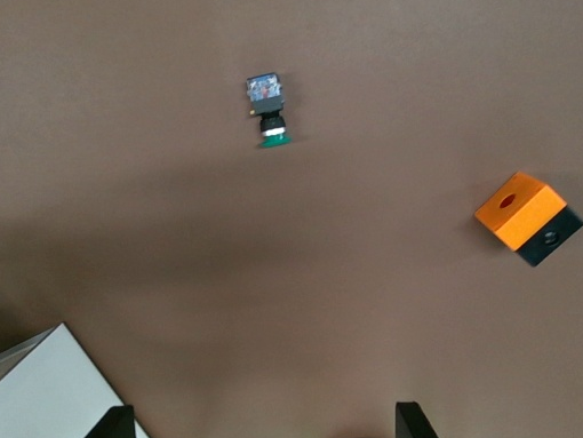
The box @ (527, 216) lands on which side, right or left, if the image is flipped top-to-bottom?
Right.
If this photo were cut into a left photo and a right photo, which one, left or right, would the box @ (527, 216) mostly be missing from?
Left.
